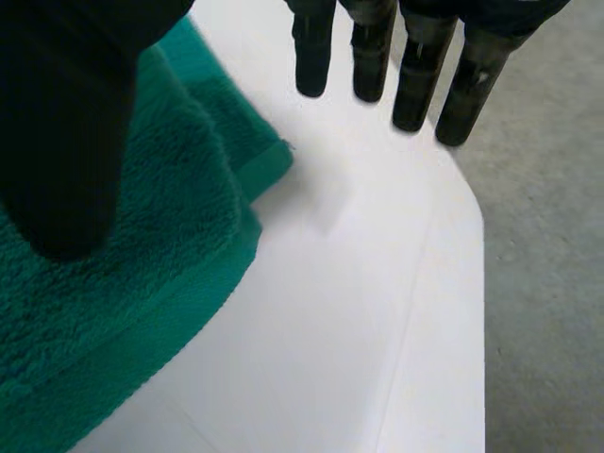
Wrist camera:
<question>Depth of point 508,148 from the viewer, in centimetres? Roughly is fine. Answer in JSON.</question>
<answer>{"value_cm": 55}</answer>
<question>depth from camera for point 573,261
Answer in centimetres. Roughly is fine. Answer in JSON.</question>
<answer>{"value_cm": 60}</answer>
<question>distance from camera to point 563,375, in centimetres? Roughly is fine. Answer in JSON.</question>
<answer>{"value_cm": 72}</answer>
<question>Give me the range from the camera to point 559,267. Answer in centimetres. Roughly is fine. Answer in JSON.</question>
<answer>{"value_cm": 61}</answer>
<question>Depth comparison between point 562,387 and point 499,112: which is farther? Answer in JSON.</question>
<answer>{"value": "point 562,387"}</answer>
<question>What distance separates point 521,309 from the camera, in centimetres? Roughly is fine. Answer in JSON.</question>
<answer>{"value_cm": 69}</answer>
